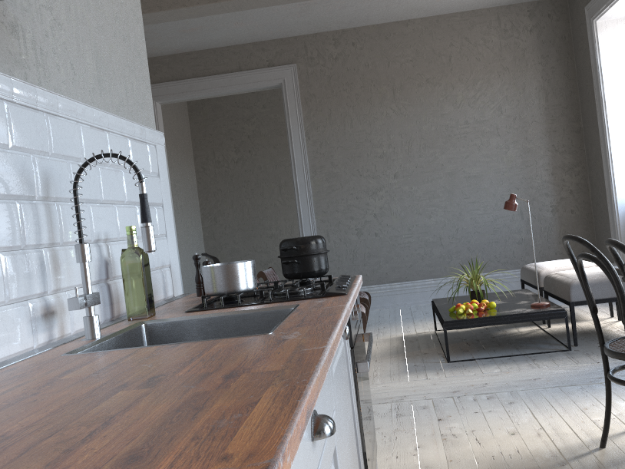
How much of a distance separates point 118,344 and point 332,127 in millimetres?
6417

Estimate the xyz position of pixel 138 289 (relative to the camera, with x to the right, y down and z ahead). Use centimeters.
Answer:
(-52, 16, 203)

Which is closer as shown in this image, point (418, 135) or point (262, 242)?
point (418, 135)

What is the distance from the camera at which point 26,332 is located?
1.59m

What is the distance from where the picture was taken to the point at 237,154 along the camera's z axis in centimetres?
1047

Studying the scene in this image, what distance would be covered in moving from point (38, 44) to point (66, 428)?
137cm

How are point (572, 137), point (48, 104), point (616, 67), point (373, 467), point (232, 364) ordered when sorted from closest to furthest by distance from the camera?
1. point (232, 364)
2. point (48, 104)
3. point (373, 467)
4. point (616, 67)
5. point (572, 137)

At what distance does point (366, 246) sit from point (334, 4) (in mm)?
2707

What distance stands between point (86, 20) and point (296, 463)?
183 cm

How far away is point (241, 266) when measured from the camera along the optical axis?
215 centimetres

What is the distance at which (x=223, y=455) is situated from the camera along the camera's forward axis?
2.23 ft

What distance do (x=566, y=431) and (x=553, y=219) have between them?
498cm

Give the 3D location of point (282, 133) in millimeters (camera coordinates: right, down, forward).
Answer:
(-462, -1548, 10383)

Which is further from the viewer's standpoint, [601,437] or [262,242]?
[262,242]

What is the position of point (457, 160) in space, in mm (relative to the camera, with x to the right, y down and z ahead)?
(1668, -858, 7801)

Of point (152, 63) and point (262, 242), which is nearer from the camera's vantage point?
point (152, 63)

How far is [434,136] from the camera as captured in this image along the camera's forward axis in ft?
25.7

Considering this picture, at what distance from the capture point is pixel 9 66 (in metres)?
1.73

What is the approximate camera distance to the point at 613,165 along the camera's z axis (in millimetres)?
6781

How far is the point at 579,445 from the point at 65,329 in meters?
2.21

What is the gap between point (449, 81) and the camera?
25.5ft

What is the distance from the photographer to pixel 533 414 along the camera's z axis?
340 cm

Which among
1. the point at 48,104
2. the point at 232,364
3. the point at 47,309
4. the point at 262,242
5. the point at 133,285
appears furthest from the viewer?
the point at 262,242
